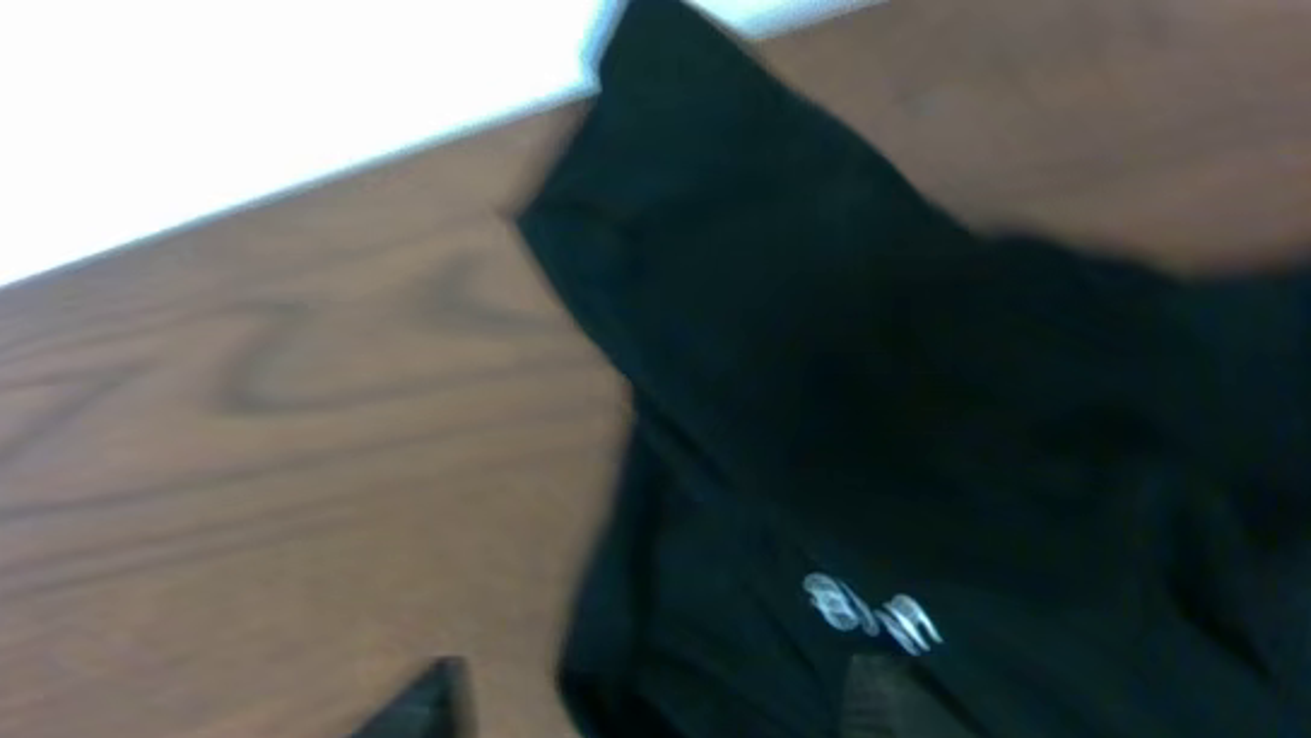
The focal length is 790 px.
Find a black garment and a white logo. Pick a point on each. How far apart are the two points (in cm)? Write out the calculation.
Black garment: at (1027, 466), depth ≈ 22.2 cm
White logo: at (844, 611), depth ≈ 21.9 cm
Offset across the image ≈ 6.7 cm
Depth offset = 22.2 - 21.9 = 0.3 cm
Total distance = √(offset across the image² + depth offset²) = √(6.7² + 0.3²) = 6.7 cm
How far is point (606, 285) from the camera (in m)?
0.27
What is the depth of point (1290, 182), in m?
0.24
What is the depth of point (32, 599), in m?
0.29
